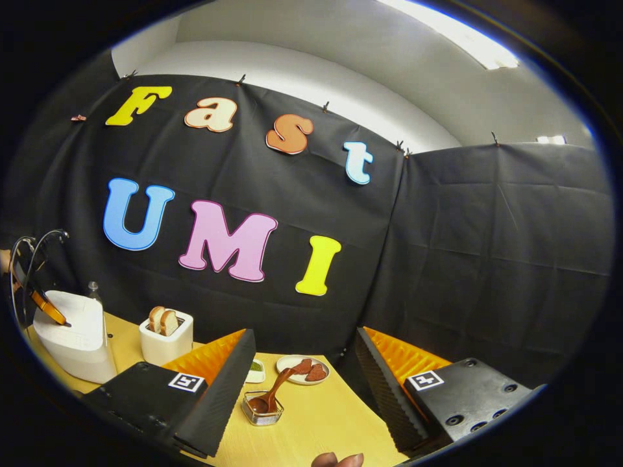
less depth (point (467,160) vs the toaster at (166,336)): The toaster at (166,336)
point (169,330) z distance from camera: 42.9 centimetres
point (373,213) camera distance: 106.8 centimetres
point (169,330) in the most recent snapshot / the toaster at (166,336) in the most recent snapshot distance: 3.3 centimetres
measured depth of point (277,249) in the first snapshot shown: 85.5 centimetres
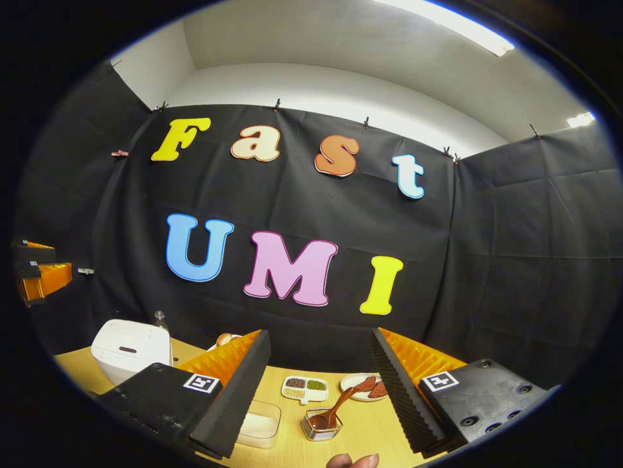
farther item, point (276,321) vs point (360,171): Point (360,171)
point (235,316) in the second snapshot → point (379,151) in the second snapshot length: 116.7 centimetres
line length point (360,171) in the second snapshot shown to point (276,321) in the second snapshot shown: 86.9 centimetres
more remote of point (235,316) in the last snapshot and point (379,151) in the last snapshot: Point (379,151) in the last snapshot
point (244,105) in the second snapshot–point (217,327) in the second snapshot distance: 130.8 centimetres
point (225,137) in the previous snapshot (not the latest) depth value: 77.4 centimetres
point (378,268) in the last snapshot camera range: 87.4 centimetres
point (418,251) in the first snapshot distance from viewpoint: 90.3 centimetres
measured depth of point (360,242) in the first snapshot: 101.2 centimetres
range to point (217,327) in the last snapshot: 78.2 centimetres
